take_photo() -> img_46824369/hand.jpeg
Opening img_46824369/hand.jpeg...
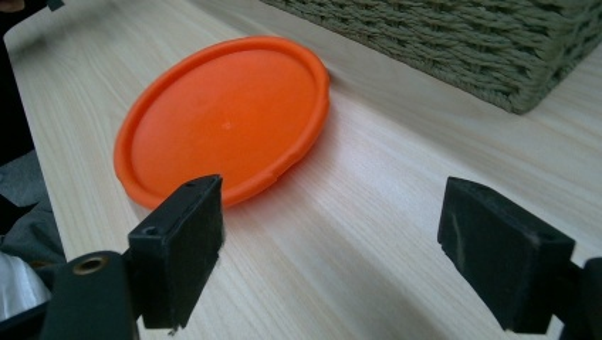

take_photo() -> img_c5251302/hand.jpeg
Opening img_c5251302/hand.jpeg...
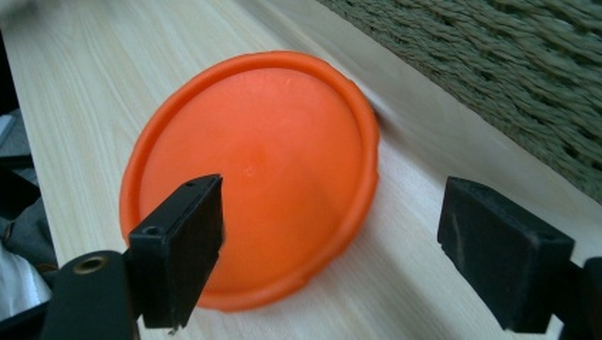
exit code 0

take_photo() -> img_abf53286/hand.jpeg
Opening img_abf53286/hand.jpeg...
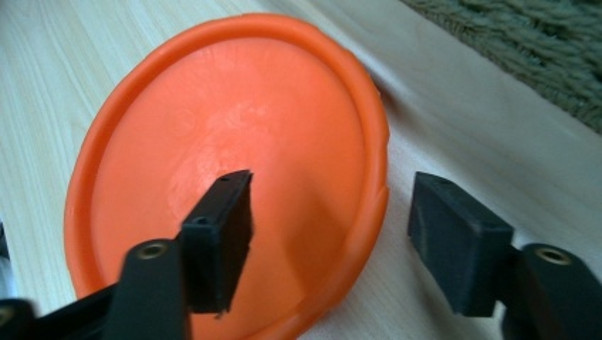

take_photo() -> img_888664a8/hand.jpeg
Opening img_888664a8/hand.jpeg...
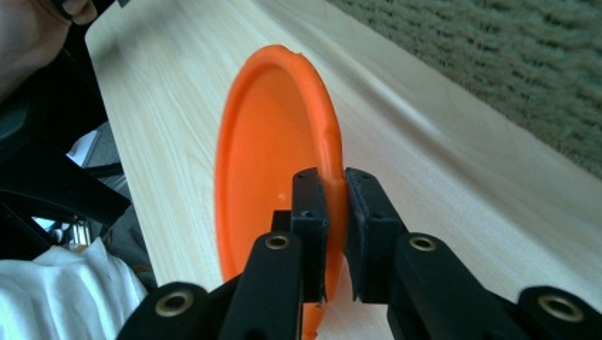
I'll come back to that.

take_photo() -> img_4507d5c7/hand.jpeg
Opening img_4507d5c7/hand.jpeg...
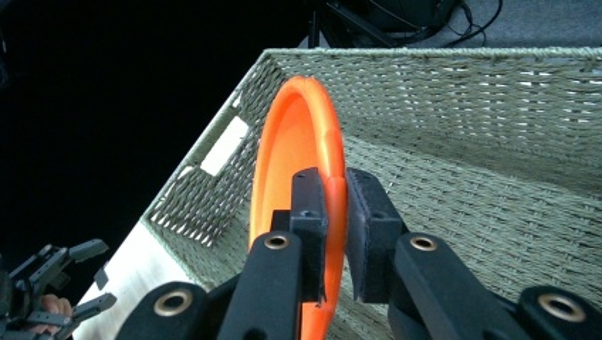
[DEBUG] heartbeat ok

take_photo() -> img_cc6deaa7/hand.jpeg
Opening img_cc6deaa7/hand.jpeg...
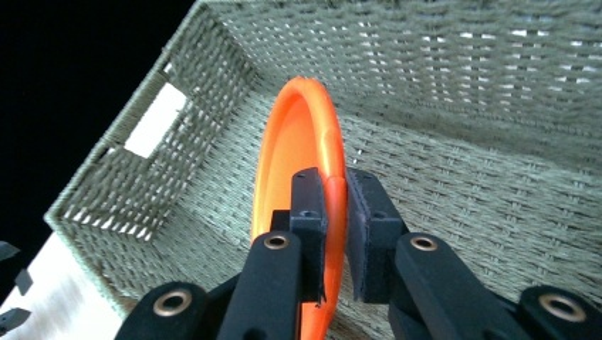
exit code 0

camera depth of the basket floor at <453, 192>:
24 centimetres
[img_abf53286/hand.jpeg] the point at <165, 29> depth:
19 centimetres
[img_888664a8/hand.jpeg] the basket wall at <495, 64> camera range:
15 centimetres
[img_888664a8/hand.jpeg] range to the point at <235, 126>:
22 centimetres
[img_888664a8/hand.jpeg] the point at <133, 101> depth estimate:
34 centimetres
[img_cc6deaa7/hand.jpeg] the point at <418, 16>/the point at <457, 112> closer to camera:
The point at <418, 16>
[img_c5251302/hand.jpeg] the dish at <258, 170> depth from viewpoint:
18 centimetres
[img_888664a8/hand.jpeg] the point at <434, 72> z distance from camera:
20 centimetres
